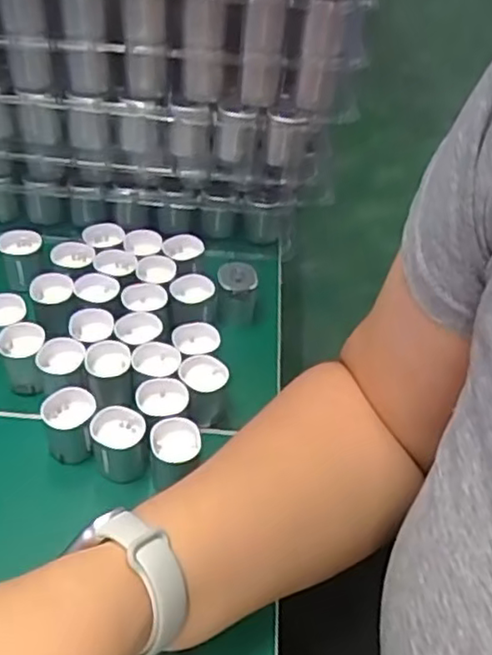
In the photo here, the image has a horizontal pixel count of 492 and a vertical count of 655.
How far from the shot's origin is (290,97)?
1.596 feet

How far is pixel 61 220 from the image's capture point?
1.837 feet

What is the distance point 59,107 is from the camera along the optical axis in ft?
1.57

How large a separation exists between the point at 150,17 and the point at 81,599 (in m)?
0.36

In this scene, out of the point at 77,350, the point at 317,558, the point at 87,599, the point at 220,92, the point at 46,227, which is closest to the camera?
the point at 87,599

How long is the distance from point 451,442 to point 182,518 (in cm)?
11.4

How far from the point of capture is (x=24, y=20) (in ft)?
1.53

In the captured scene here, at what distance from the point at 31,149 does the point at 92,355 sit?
0.18 meters

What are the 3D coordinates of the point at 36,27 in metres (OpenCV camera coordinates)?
(-0.144, -0.204, 0.470)

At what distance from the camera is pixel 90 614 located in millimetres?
226

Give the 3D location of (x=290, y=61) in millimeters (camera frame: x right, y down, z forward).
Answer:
(30, -179, 465)

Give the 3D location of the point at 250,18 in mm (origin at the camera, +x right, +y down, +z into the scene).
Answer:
(3, -198, 444)

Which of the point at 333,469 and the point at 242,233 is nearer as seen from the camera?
the point at 333,469

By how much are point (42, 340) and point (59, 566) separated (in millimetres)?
206

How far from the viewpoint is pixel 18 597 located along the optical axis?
22.7 centimetres

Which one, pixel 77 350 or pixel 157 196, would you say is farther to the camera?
pixel 157 196

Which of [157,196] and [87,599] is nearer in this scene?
[87,599]

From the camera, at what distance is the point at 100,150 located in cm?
50.4

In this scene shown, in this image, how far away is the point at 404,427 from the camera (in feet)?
1.12

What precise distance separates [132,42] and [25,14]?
0.243 feet

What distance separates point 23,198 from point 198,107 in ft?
0.54

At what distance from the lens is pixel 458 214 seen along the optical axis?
25.4 centimetres

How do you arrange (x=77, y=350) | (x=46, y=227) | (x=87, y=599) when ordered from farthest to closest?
(x=46, y=227)
(x=77, y=350)
(x=87, y=599)
